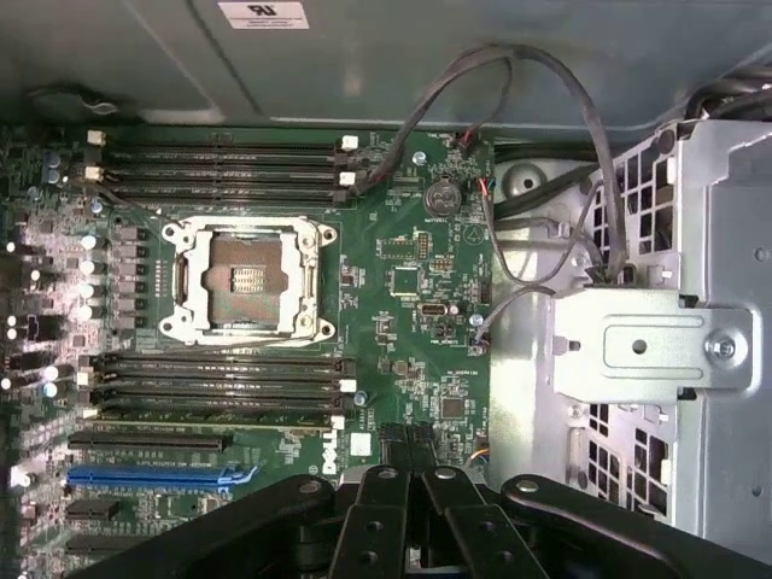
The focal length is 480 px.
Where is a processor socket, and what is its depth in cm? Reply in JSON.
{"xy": [245, 270], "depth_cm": 28.0}
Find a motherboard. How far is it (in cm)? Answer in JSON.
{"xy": [221, 314], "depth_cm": 27.8}
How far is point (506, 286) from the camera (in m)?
0.285
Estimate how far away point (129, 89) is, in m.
0.248
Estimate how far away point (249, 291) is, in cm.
28.0
